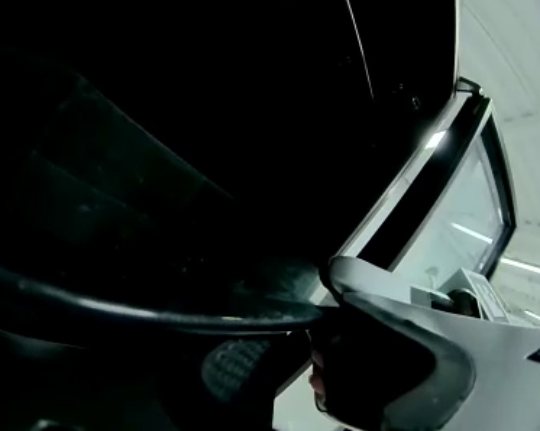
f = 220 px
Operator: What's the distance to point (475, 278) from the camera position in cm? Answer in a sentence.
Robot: It's 14.5 cm away.
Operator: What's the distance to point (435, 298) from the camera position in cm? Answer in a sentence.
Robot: It's 12.9 cm away.
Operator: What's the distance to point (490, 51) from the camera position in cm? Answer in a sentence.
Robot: It's 96.9 cm away.
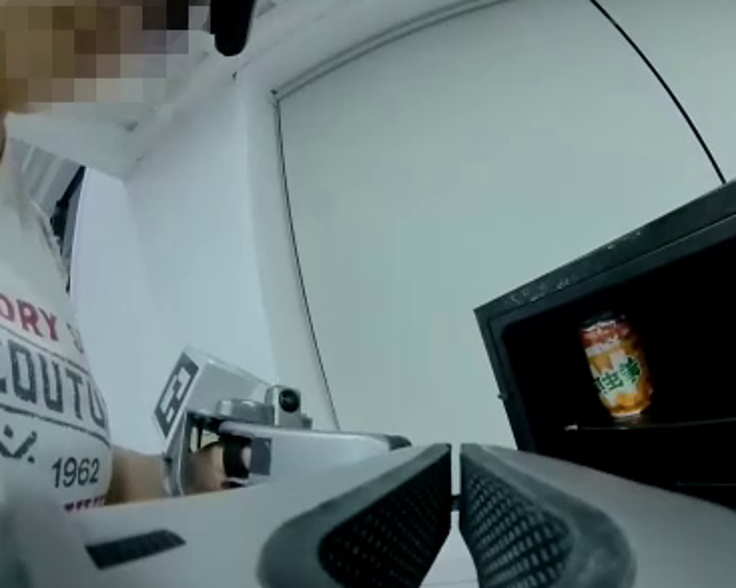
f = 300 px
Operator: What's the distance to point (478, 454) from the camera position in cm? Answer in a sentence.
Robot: It's 9.6 cm away.
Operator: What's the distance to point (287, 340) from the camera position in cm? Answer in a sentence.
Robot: It's 111.9 cm away.
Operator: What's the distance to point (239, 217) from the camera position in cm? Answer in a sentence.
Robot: It's 120.7 cm away.
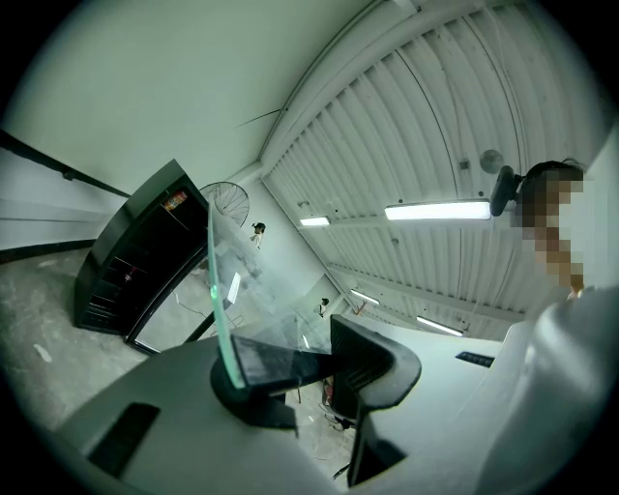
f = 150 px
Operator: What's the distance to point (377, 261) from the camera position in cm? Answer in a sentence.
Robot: It's 326.3 cm away.
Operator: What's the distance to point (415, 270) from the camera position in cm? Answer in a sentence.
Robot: It's 250.0 cm away.
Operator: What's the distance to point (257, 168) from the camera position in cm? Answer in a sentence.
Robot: It's 308.1 cm away.
